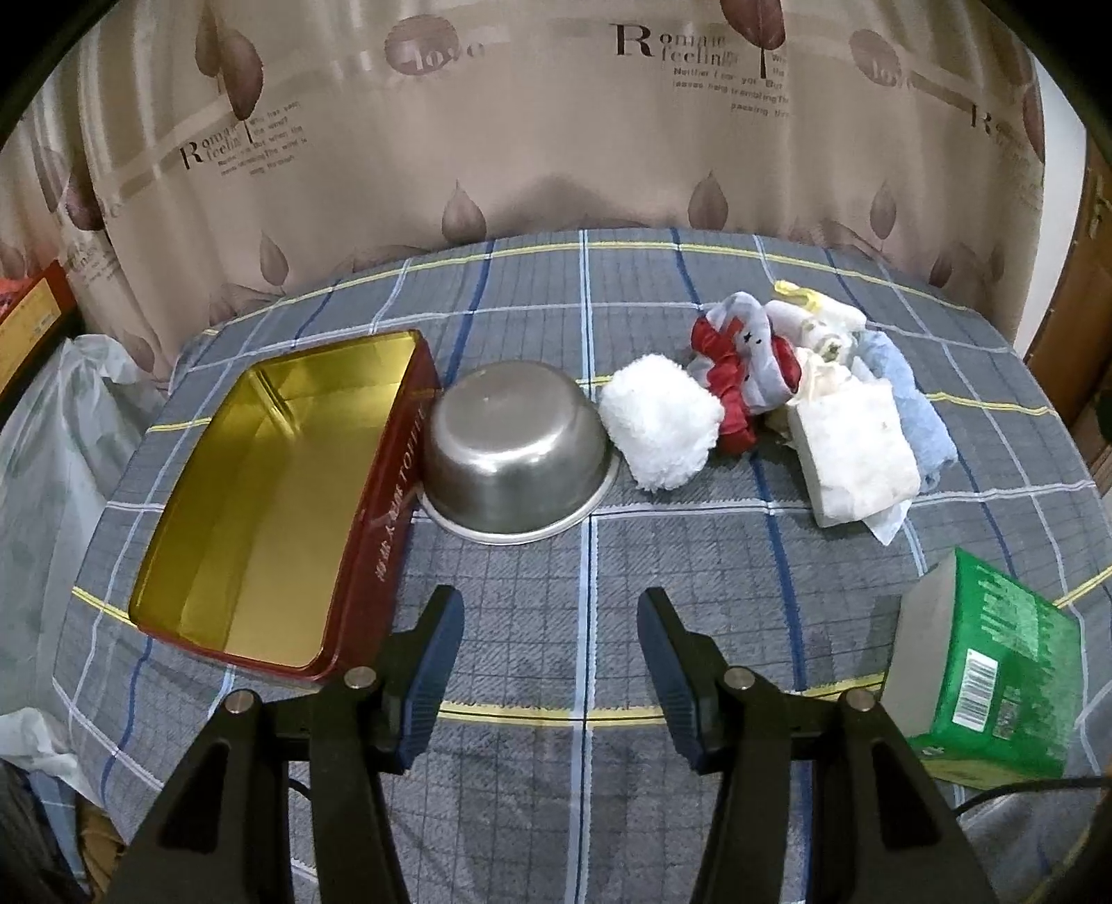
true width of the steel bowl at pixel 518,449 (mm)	114
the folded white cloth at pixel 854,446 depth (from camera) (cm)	18.8
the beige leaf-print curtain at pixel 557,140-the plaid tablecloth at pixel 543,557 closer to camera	plaid tablecloth
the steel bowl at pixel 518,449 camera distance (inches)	8.5
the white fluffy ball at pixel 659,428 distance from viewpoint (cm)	21.1
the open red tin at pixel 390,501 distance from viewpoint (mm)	216
